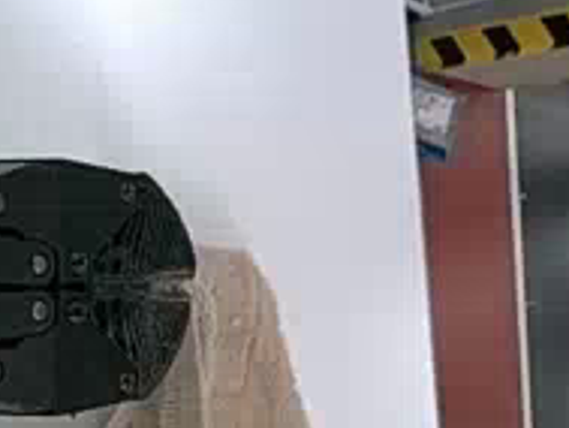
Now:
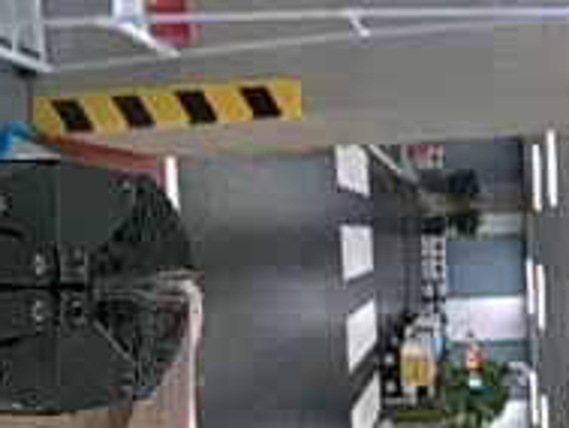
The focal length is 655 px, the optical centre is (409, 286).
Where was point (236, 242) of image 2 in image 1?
[558, 173]
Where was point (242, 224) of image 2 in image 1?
[563, 155]
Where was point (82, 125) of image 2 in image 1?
[456, 58]
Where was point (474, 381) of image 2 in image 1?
out of view
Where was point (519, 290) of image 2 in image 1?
out of view
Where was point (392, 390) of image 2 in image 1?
out of view
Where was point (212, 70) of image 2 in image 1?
out of view
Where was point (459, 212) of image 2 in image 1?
out of view
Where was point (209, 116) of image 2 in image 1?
out of view
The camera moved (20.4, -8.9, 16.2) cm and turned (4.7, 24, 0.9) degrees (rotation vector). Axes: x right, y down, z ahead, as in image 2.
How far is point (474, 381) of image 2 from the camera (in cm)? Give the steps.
Same point in image 1: out of view, so can't triangulate
Estimated depth ~ 920.3 cm
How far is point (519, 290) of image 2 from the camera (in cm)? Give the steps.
Same point in image 1: out of view, so can't triangulate
Estimated depth ~ 1257.4 cm
